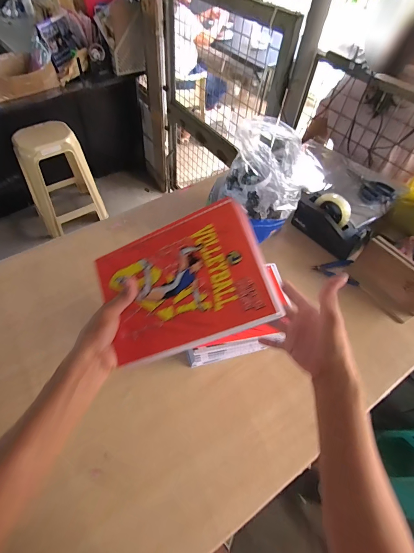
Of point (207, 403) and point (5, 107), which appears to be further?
point (5, 107)

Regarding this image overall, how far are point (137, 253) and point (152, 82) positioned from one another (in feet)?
7.41

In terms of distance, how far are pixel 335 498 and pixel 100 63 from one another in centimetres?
262.3

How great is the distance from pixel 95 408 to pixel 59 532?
204 millimetres

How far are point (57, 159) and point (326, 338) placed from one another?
2.51 m

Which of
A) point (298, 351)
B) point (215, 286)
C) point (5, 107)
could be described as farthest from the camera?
point (5, 107)

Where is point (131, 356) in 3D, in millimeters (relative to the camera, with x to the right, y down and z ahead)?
(-91, 96, 333)

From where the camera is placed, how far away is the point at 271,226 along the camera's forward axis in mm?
801

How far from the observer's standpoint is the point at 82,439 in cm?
54.1

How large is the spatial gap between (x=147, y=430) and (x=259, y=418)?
233 mm

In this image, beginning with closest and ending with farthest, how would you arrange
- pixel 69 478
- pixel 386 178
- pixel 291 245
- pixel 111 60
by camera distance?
1. pixel 69 478
2. pixel 291 245
3. pixel 386 178
4. pixel 111 60

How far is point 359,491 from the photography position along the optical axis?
0.30 m

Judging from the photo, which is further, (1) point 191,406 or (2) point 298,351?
(1) point 191,406

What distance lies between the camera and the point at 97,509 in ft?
1.61

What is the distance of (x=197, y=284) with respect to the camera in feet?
1.07

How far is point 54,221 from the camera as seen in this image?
2.08m

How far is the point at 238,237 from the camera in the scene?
32.5cm

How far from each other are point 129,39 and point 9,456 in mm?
2549

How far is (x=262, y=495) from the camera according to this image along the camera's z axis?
516mm

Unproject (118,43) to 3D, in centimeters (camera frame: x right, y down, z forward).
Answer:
(-61.2, -157.8, 198.2)

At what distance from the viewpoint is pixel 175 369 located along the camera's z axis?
653mm

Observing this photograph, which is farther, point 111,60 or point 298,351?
point 111,60

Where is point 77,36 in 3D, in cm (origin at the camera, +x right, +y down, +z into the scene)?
(-98.6, -179.1, 215.3)
